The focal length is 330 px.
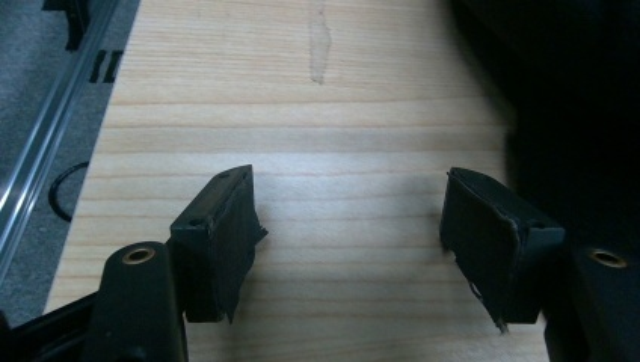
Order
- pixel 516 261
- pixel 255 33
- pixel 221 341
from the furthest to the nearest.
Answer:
pixel 255 33 → pixel 221 341 → pixel 516 261

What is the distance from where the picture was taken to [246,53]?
0.138 metres

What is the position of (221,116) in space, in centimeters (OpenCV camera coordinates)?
(-3.8, -2.5, 12.5)

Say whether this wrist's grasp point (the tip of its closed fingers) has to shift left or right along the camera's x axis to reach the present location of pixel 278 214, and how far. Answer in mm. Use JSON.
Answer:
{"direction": "left", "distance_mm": 23}

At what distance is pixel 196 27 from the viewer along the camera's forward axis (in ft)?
0.472

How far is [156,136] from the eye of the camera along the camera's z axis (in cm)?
12.1

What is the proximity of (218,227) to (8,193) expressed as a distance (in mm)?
950

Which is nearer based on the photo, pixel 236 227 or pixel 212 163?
pixel 236 227

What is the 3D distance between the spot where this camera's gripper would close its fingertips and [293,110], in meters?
0.042

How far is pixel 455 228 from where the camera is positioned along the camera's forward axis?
85 mm

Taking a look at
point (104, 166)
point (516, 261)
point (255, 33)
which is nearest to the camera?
point (516, 261)

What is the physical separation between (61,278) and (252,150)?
0.236 ft

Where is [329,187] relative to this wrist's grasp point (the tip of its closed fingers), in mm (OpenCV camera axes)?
(-6, -5, 1)

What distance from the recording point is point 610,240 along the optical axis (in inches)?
3.56

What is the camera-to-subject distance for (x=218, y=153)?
0.119 meters

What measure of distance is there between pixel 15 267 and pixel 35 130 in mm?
327

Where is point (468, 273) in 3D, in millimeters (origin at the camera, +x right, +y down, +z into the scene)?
(37, 23, 81)

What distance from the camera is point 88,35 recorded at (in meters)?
0.923

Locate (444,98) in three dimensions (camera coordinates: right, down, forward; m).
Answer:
(0.049, -0.033, 0.130)

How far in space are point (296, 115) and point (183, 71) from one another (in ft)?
0.170

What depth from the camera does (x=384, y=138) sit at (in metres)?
0.122

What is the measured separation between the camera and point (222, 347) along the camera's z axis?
0.308 ft

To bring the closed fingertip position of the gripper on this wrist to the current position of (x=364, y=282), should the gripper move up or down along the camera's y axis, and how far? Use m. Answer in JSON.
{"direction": "down", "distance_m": 0.024}

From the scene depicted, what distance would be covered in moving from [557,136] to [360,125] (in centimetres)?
7.2

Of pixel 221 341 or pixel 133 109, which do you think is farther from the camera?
pixel 133 109

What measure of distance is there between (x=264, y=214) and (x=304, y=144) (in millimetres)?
30

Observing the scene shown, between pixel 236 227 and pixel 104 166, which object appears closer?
pixel 236 227
